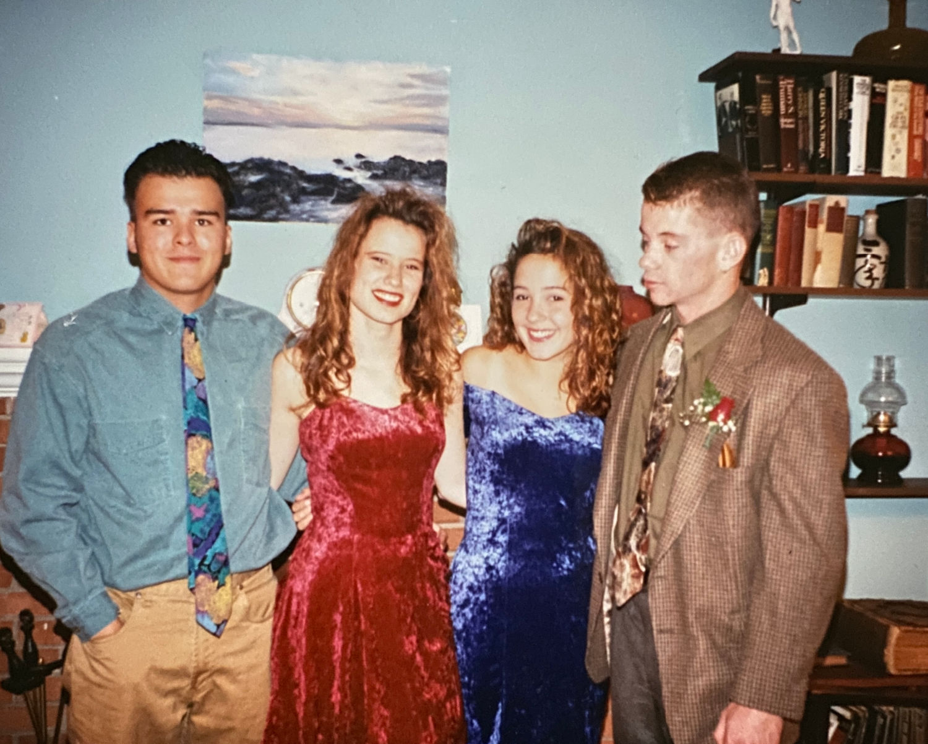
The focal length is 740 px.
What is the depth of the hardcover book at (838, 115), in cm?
250.2
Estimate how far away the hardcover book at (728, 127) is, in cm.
256.4
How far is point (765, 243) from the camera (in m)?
2.523
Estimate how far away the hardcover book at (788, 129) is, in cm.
246.1
